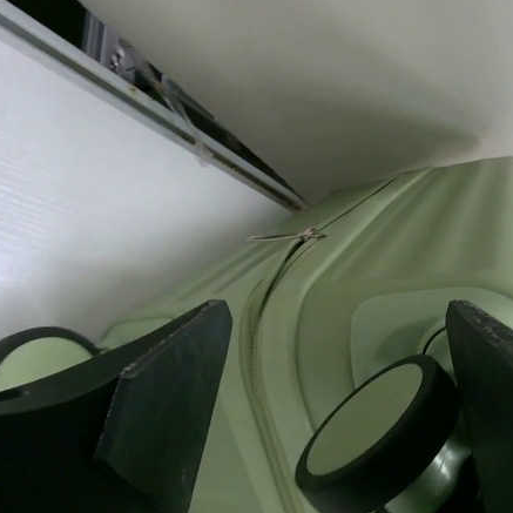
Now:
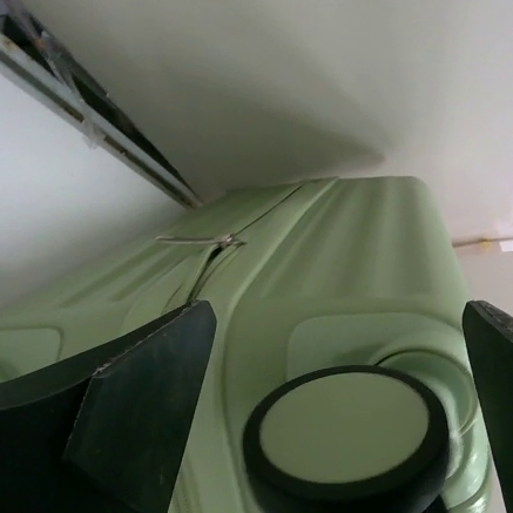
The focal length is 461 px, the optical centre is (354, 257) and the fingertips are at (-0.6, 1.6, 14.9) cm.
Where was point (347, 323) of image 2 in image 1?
[407, 299]
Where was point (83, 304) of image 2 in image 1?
[195, 296]
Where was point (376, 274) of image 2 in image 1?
[444, 253]
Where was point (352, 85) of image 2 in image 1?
[433, 73]
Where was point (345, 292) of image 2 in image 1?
[410, 271]
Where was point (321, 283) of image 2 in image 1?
[388, 265]
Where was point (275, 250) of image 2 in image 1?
[353, 239]
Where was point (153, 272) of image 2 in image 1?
[249, 267]
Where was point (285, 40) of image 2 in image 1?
[360, 42]
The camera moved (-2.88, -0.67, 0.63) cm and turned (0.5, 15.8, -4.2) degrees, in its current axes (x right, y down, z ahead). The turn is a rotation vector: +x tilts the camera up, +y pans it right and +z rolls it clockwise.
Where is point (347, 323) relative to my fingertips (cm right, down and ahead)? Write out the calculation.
In image 1: (407, 299)
Lens distortion: small
Corrected for the turn = (407, 299) rotated by (-0.5, -15.8, 4.2) degrees = (276, 302)
Disparity in x = 276 - 347 = -71 px
Pixels from centre = 276 - 354 = -78 px
Depth = (focal length · move right - pixels from centre · move ahead) / disparity = (461 · (-2.88) - (-78) · 0.63) / (-71) = (-1327.68 - (-49.14)) / (-71) = -1278.54 / (-71) = 18.0 cm
Right of the camera = (x - centre x) · depth / focal length = (347 - 354) · 18.0 / 461 = -0.3 cm
Down from the camera = (y - centre y) · depth / focal length = (323 - 257) · 18.0 / 461 = 2.6 cm
Offset = (right, down, depth) - fingertips = (-0.3, 2.6, 18.0) - (-0.6, 1.6, 14.9) = (0.3, 1.0, 3.1) cm
Between the fingers? no
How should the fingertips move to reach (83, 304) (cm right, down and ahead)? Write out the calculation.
In image 1: (195, 296)
Lens distortion: small
Corrected for the turn = (195, 296) rotated by (-0.5, -15.8, 4.2) degrees = (30, 288)
Disparity in x = 30 - 83 = -53 px
Pixels from centre = 30 - 354 = -324 px
Depth = (focal length · move right - pixels from centre · move ahead) / disparity = (461 · (-2.88) - (-324) · 0.63) / (-53) = (-1327.68 - (-204.12)) / (-53) = -1123.56 / (-53) = 21.2 cm
Right of the camera = (x - centre x) · depth / focal length = (83 - 354) · 21.2 / 461 = -12.5 cm
Down from the camera = (y - centre y) · depth / focal length = (304 - 257) · 21.2 / 461 = 2.2 cm
Offset = (right, down, depth) - fingertips = (-12.5, 2.2, 21.2) - (-0.6, 1.6, 14.9) = (-11.9, 0.6, 6.3) cm
Between the fingers? no
